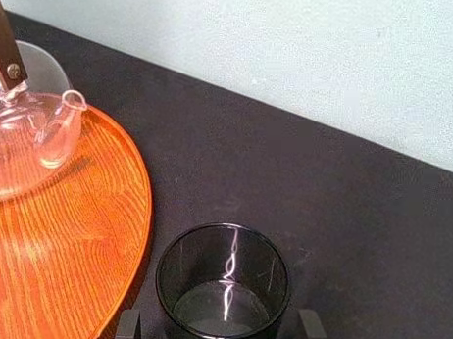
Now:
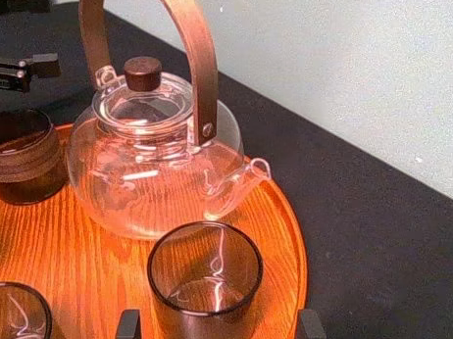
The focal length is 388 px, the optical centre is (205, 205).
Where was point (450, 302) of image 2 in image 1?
[286, 196]
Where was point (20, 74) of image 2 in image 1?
out of view
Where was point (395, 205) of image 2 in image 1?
[236, 124]
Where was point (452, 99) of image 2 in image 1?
[262, 15]
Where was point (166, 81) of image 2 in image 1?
out of view
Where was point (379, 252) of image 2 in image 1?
[224, 167]
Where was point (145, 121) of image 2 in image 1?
out of view
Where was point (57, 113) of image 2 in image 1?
out of view
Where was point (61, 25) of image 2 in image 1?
out of view
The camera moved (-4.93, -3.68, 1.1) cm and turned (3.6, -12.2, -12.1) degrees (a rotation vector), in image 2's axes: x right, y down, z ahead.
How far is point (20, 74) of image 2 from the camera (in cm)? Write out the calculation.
In image 1: out of view, so can't triangulate
Estimated depth ~ 29.3 cm
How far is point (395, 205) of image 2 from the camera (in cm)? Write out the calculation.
In image 1: (236, 124)
Lens distortion: small
Without the rotation = (236, 124) rotated by (-3.6, 12.2, 12.1) degrees = (335, 163)
Disparity in x = 335 - 395 = -60 px
Pixels from centre = 335 - 205 = 130 px
Depth = (focal length * move right - pixels from centre * move ahead) / disparity = (388 * (-4.93) - 130 * 1.1) / (-60) = (-1912.84 - 143) / (-60) = -2055.84 / (-60) = 34.3 cm
